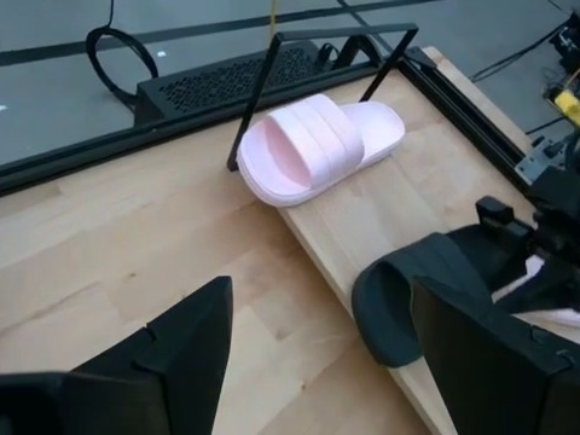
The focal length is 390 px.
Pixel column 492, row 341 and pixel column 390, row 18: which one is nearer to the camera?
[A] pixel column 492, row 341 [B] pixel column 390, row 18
[A] pixel column 492, row 341
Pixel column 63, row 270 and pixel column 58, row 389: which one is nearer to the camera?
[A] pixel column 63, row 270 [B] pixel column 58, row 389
[B] pixel column 58, row 389
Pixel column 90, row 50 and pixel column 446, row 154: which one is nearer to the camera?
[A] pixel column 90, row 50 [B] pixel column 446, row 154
[B] pixel column 446, row 154
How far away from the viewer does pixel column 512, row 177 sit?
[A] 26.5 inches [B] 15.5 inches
[A] 26.5 inches
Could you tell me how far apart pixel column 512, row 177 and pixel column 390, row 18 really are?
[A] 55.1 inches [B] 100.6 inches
[B] 100.6 inches
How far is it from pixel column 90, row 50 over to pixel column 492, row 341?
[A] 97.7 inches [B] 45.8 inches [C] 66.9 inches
[C] 66.9 inches
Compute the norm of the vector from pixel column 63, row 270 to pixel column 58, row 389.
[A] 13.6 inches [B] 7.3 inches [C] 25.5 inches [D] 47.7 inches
[A] 13.6 inches
